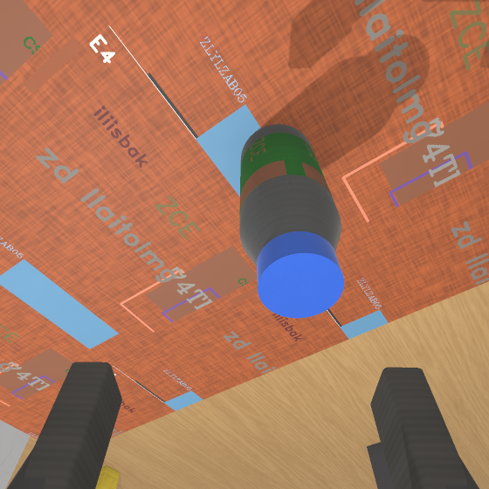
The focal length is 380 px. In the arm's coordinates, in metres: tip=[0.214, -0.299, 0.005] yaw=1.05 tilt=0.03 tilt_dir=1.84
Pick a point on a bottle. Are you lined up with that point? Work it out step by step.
Bottle: at (289, 223)
Spot straight below the gripper: (245, 247)
Offset right in the picture: about 0.016 m
Offset up in the picture: about 0.020 m
Picture right, in the arm's axes = (cos(yaw), sin(yaw)) = (cos(1.05), sin(1.05)) = (0.498, 0.867)
Picture up, in the arm's axes = (-sin(yaw), cos(yaw)) = (-0.867, 0.498)
Move = offset right * picture right + offset up * picture up = 0.016 * (0.498, 0.867) + 0.020 * (-0.867, 0.498) = (-0.009, 0.024) m
Target = tip + move = (0.214, -0.299) + (-0.009, 0.024) = (0.205, -0.275) m
Distance to move = sqrt((-0.009)^2 + 0.024^2) = 0.026 m
Lined up (within 0.02 m)? 0.026 >= 0.02, so no
